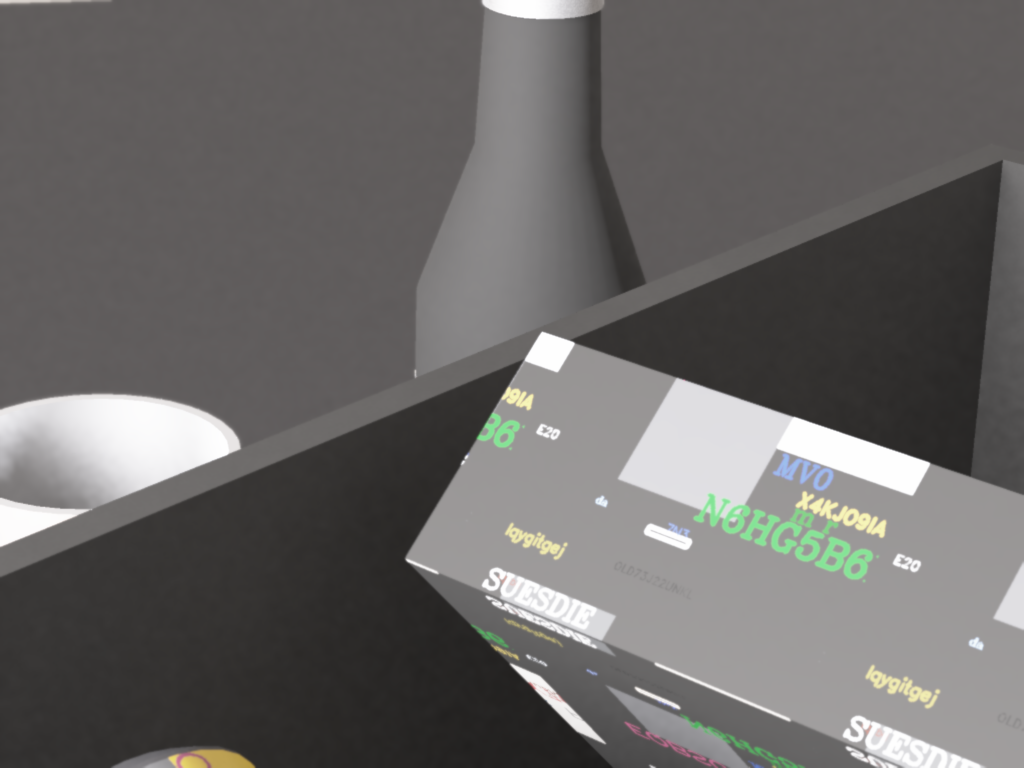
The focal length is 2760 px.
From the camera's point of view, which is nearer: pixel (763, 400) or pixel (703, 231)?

pixel (763, 400)

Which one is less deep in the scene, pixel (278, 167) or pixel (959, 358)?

pixel (959, 358)

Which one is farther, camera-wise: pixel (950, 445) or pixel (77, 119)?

pixel (77, 119)

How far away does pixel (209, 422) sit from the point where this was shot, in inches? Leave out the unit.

27.2

